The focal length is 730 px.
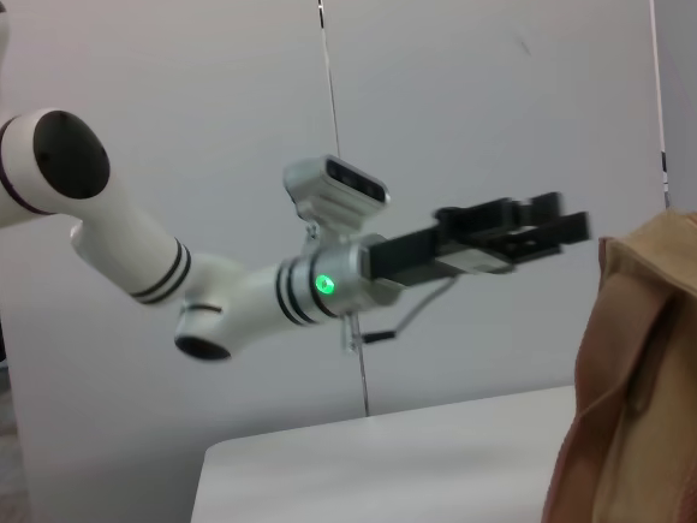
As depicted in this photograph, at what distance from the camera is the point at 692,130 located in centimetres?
87.1

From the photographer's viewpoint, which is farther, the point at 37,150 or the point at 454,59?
the point at 454,59

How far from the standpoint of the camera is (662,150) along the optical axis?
919 millimetres

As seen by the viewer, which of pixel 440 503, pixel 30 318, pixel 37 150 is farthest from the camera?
pixel 30 318

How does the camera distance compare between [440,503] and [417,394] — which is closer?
[440,503]

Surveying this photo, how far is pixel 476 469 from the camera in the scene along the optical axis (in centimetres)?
67.7

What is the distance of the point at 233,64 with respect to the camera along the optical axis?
85.4 cm

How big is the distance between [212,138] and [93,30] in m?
0.174

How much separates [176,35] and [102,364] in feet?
1.275

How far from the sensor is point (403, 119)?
2.893 ft

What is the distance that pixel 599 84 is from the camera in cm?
90.5

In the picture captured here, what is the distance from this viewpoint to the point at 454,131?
89.0 cm

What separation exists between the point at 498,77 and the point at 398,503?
0.526 meters

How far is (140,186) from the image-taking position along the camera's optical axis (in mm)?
854

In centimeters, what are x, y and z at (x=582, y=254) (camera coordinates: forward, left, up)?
(92.0, -29.7, 0.9)

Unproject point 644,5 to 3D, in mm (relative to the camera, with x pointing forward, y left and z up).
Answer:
(903, -369, 319)

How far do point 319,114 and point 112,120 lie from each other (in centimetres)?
23.7
